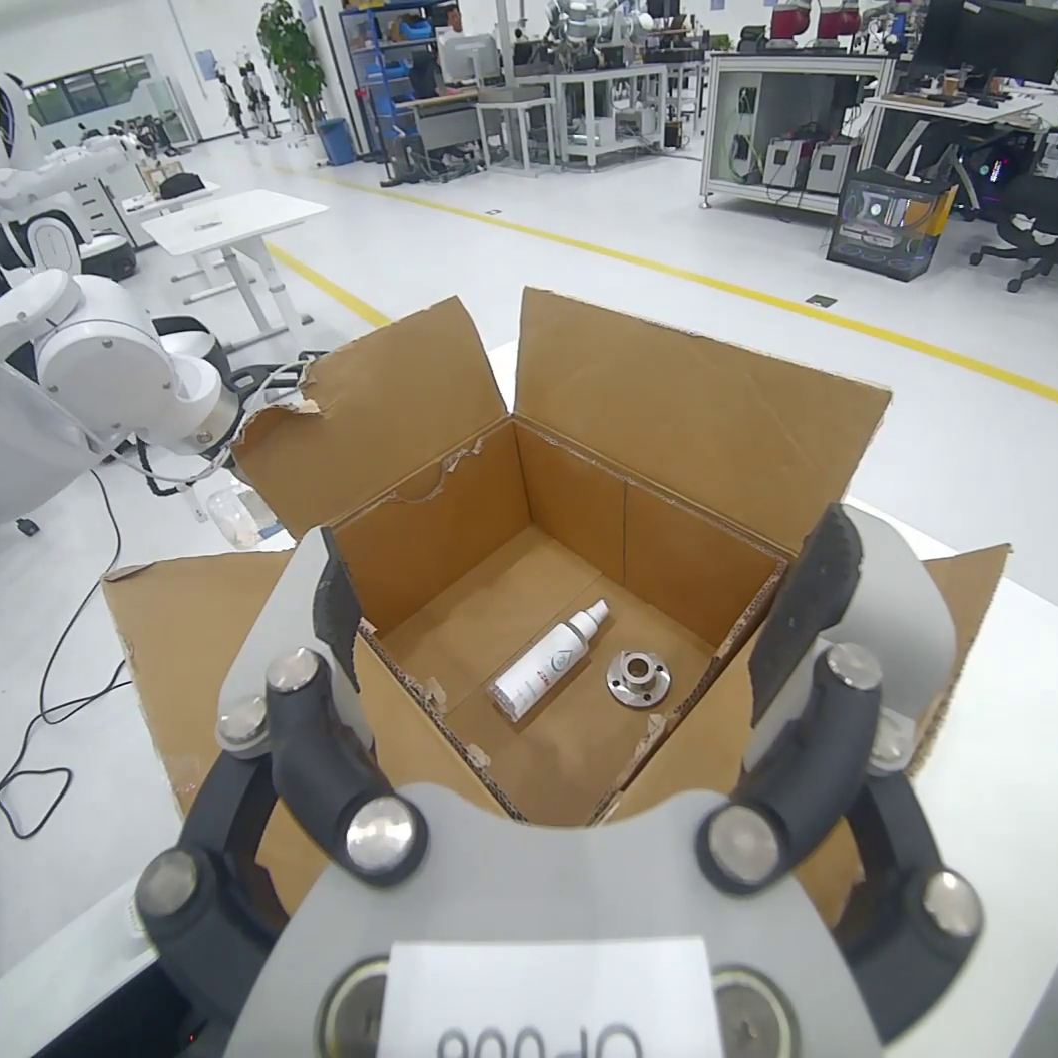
The round metal flange @ (637, 677) is approximately 0.06 m in width.
The cardboard box @ (659, 472) appears at a camera distance of 0.39 m.
